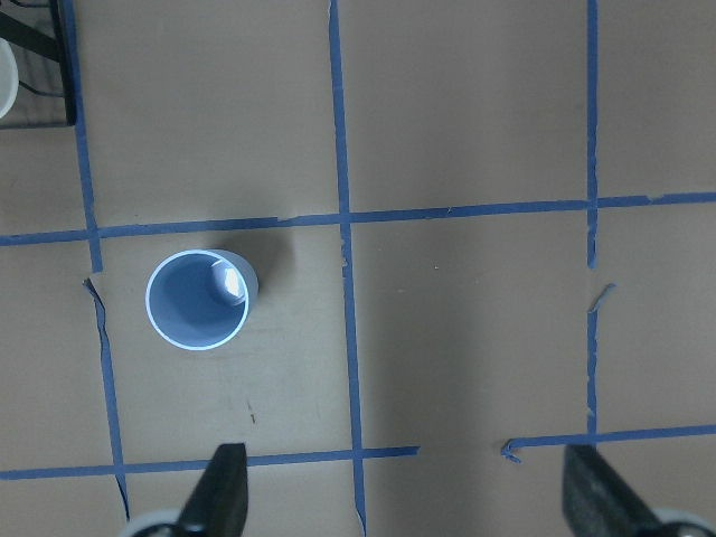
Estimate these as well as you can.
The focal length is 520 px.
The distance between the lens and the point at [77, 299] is 19.7 inches.
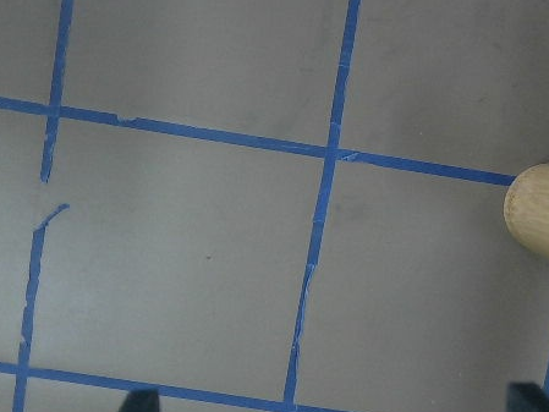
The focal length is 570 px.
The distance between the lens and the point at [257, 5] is 18.9 inches.
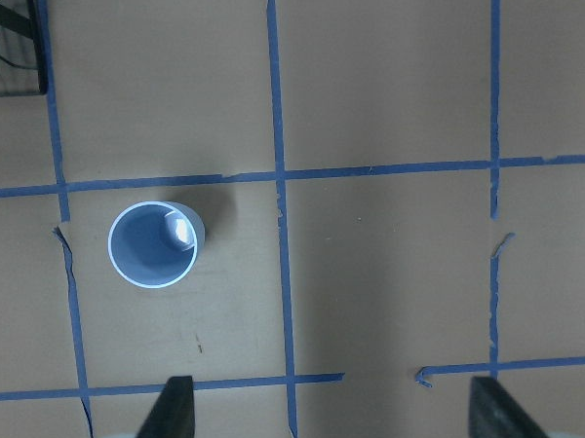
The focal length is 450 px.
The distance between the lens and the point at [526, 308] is 20.6 inches.
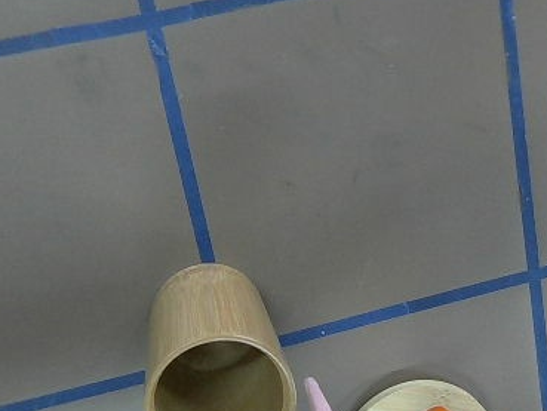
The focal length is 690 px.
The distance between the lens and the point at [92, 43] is 17.3 inches.
